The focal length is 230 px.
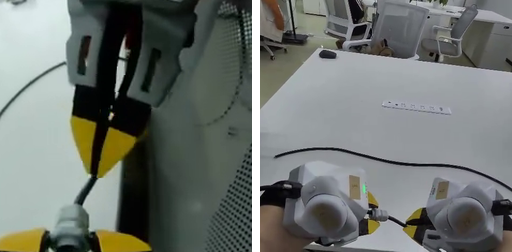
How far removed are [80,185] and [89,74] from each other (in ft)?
0.604

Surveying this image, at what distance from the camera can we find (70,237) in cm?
10.4

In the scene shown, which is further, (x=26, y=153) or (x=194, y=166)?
(x=26, y=153)

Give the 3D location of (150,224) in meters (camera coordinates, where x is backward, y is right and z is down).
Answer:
(-0.242, 0.033, 0.111)

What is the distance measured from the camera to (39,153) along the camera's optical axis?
1.099 feet

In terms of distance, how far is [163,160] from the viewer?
29.8 cm

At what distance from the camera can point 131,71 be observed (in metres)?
0.142

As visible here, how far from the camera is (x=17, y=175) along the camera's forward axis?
311 mm

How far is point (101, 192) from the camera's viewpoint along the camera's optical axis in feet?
0.909

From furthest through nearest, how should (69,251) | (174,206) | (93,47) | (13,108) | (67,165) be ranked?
(13,108)
(67,165)
(174,206)
(93,47)
(69,251)

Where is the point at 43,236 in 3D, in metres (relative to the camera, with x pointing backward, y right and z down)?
(-0.096, -0.038, 0.055)

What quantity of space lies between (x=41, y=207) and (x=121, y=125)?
0.638 ft

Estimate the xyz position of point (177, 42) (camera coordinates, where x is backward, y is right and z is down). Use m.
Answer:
(-0.122, 0.031, -0.047)

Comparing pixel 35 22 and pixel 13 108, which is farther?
pixel 35 22

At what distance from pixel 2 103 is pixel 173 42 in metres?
0.448

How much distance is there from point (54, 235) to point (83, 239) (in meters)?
0.015

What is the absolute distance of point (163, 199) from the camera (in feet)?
0.857

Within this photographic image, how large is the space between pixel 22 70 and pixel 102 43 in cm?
48.5

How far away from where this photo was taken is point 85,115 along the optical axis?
0.155 m

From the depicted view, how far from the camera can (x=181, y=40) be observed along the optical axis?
0.395 ft

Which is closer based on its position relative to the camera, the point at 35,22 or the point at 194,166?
the point at 194,166

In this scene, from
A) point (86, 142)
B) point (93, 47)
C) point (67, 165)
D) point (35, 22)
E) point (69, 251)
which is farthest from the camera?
point (35, 22)

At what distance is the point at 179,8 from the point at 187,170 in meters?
0.214
